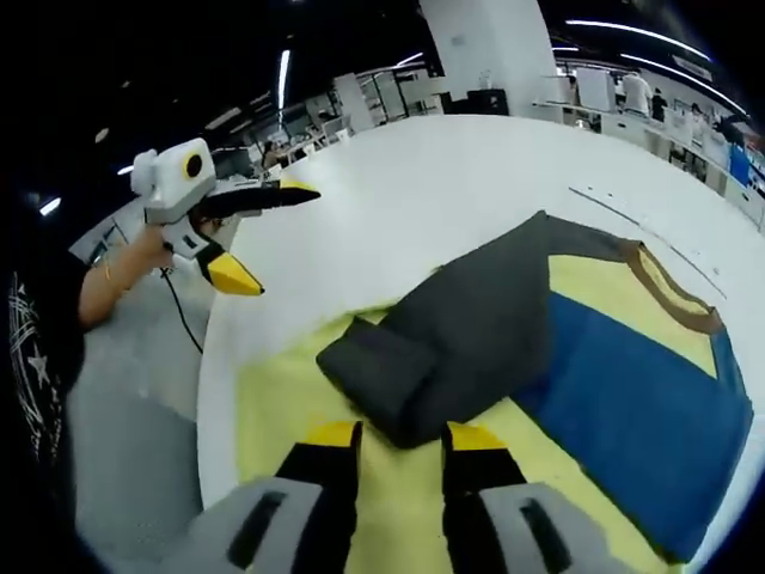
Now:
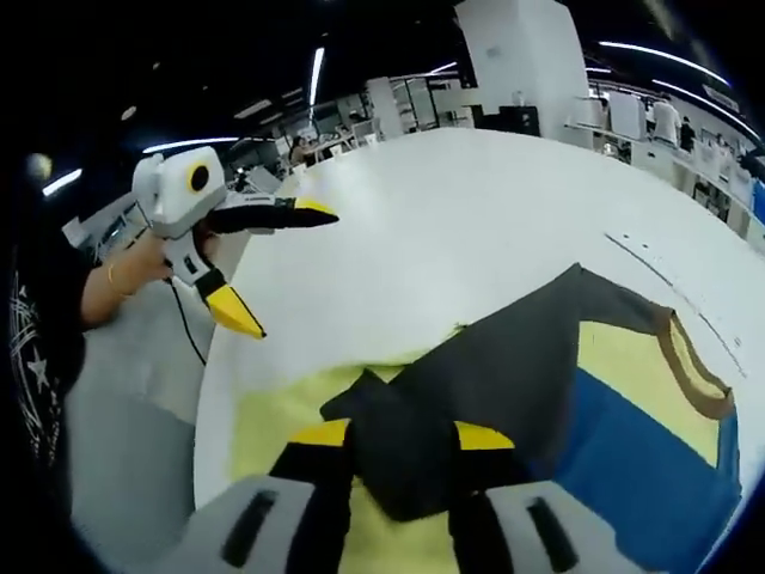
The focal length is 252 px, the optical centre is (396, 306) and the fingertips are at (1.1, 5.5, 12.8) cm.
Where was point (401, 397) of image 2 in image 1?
[391, 334]
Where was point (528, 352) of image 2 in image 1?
[502, 281]
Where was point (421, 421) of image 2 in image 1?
[410, 353]
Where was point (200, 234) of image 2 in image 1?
[194, 220]
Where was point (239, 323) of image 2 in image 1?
[238, 282]
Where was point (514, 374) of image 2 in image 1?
[491, 300]
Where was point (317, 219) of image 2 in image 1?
[301, 196]
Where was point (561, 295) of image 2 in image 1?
[528, 236]
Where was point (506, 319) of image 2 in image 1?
[478, 258]
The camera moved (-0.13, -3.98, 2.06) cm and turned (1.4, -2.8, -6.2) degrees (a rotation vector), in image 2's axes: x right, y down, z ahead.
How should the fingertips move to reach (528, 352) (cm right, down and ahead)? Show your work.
In image 1: (502, 281)
Lens distortion: too large to triangulate
Depth ≈ 16.8 cm
Right of the camera ≈ 9.9 cm
Down from the camera ≈ 3.4 cm
Offset = (right, down, depth) - fingertips = (9.9, 3.4, 16.8) - (1.1, 5.5, 12.8) = (8.8, -2.1, 4.0) cm
If I closed now, would that point be between the fingertips? no
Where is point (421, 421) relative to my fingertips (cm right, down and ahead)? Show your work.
In image 1: (410, 353)
Lens distortion: too large to triangulate
Depth ≈ 15.1 cm
Right of the camera ≈ 1.6 cm
Down from the camera ≈ 7.4 cm
Offset = (right, down, depth) - fingertips = (1.6, 7.4, 15.1) - (1.1, 5.5, 12.8) = (0.5, 1.9, 2.3) cm
If I closed now, would that point be between the fingertips? no
